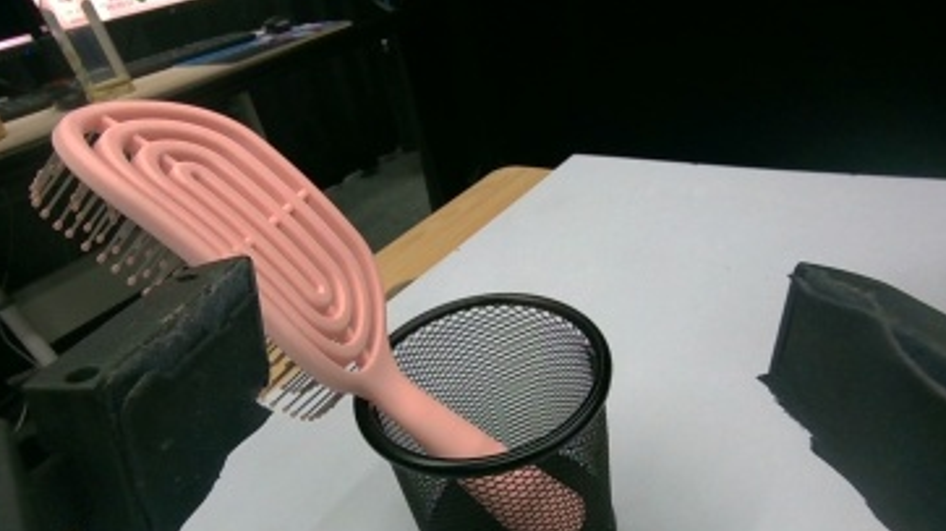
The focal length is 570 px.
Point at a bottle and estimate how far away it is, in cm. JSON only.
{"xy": [113, 79], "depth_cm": 107.5}
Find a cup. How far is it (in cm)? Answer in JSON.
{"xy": [503, 354], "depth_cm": 24.2}
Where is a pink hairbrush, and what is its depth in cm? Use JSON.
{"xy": [186, 194], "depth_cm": 16.4}
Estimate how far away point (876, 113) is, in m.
0.907
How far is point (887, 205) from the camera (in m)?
0.401
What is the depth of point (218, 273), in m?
0.086
